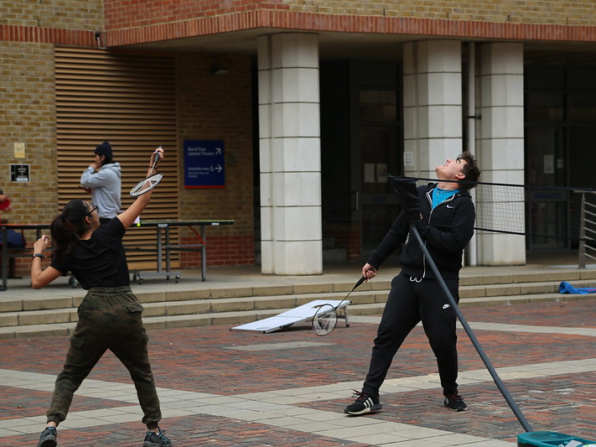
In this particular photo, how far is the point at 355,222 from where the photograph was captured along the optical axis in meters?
22.4

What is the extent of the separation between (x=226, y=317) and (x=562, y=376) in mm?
6036

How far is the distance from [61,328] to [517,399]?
6.71 m

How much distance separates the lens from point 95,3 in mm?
19427

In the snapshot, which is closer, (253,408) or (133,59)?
(253,408)

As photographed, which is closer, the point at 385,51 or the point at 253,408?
the point at 253,408

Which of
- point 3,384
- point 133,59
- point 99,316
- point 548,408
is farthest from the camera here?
point 133,59

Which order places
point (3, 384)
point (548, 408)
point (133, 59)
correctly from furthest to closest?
point (133, 59)
point (3, 384)
point (548, 408)

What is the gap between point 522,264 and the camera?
2048 cm

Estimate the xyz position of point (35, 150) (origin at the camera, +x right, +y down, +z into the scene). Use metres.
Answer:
(-4.15, -1.15, 18.91)

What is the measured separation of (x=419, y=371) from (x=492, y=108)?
10.4 m

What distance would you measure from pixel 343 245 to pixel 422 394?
43.3 feet

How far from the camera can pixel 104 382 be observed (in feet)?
33.6

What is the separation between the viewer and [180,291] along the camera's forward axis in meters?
15.8

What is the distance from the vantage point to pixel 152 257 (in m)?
20.3

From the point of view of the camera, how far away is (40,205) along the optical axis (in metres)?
19.0

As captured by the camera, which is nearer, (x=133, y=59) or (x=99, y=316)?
(x=99, y=316)

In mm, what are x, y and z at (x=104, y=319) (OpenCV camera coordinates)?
(-1164, 575, 7193)

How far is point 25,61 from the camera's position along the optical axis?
18.7 meters

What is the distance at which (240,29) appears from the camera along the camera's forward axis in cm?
1763

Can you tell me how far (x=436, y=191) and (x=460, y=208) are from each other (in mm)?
293

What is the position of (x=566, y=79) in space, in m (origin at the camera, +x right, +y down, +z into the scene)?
(5.69, -3.06, 25.35)

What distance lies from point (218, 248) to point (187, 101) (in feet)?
8.59
